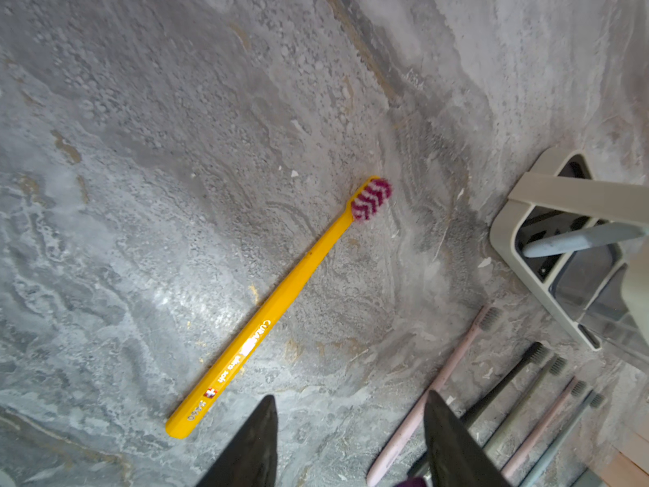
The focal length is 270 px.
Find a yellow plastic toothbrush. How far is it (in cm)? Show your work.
Pixel: (370, 197)
Edge pixels: (169, 435), (385, 179)
Span in pixels = sqrt((385 - 169)^2 + (435 - 179)^2) = 335 px
Actual span: about 17.4 cm
Distance from the camera = focal length * actual span / span in pixels = 270 * 17.4 / 335 = 14.0 cm
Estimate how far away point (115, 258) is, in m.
0.122
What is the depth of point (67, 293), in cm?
12.0
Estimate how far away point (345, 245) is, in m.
0.162
